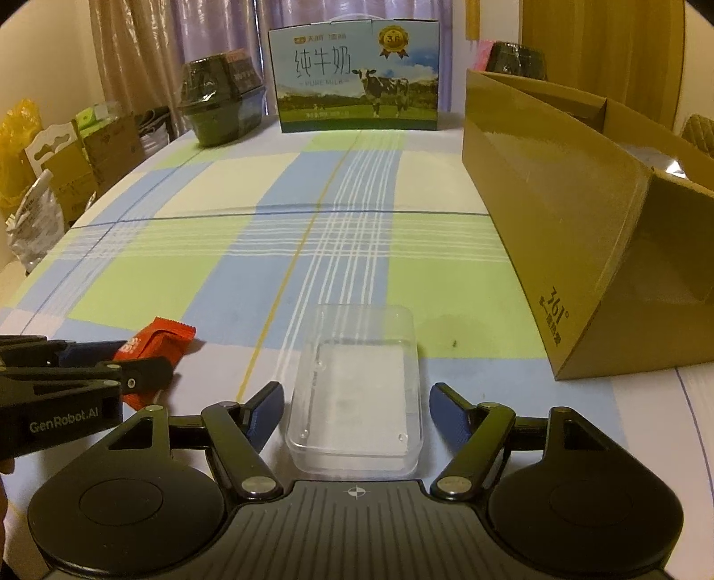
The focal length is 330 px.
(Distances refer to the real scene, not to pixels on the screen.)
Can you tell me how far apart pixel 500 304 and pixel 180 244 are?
29.2cm

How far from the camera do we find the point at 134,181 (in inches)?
17.88

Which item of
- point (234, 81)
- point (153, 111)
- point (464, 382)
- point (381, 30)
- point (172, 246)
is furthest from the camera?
point (153, 111)

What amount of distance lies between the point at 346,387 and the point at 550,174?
0.169m

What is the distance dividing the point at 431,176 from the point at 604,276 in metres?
0.284

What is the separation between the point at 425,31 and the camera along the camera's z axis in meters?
0.370

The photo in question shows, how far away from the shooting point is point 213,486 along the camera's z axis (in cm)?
5.4

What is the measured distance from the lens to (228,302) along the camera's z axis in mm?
232

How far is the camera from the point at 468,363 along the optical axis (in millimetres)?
183

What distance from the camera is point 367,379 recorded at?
0.179 m

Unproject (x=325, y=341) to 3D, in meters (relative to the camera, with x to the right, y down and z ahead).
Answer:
(-0.018, 0.019, 0.199)

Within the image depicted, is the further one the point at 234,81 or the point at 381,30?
the point at 234,81

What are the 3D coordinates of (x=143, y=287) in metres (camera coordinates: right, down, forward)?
(-0.187, -0.020, 0.253)

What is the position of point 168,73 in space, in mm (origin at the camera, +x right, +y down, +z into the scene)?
(-890, -1123, 1105)

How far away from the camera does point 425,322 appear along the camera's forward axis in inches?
8.18

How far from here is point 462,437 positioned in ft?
0.331

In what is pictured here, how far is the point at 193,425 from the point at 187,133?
78.0 cm

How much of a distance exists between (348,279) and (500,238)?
142mm

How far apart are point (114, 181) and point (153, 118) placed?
17.62 inches

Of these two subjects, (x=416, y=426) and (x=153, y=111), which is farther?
(x=153, y=111)

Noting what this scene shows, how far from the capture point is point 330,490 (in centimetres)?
5.7

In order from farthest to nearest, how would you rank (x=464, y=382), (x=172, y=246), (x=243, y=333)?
(x=172, y=246) > (x=243, y=333) > (x=464, y=382)

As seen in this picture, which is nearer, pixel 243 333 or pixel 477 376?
pixel 477 376
